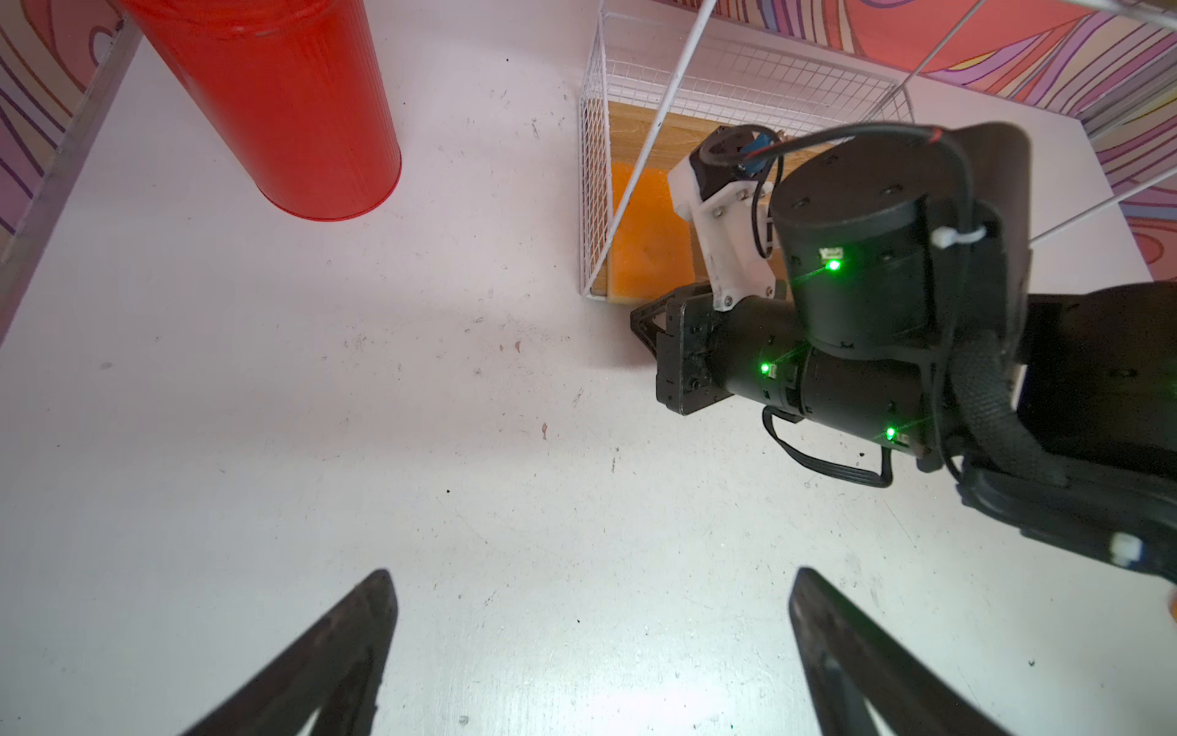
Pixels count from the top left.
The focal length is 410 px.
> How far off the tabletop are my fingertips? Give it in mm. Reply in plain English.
To bring its tips level with the tabletop, the hand must descend 198mm.
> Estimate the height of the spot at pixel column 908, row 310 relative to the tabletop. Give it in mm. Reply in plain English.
Relative to the tabletop, the height of the spot at pixel column 908, row 310 is 198mm.
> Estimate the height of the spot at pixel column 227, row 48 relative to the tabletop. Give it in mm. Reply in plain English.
Measured up from the tabletop, the spot at pixel column 227, row 48 is at 128mm.
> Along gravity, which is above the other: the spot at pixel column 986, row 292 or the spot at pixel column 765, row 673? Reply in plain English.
The one that's higher is the spot at pixel column 986, row 292.
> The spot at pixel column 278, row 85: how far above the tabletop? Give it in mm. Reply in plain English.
Measured up from the tabletop, the spot at pixel column 278, row 85 is at 108mm.
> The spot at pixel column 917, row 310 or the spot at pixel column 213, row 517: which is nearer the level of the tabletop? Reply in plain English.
Of the spot at pixel column 917, row 310 and the spot at pixel column 213, row 517, the spot at pixel column 213, row 517 is lower.
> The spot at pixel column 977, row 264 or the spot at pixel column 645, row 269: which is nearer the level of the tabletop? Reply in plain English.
The one that's lower is the spot at pixel column 645, row 269.
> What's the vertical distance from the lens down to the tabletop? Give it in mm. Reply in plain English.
The camera is 301mm above the tabletop.
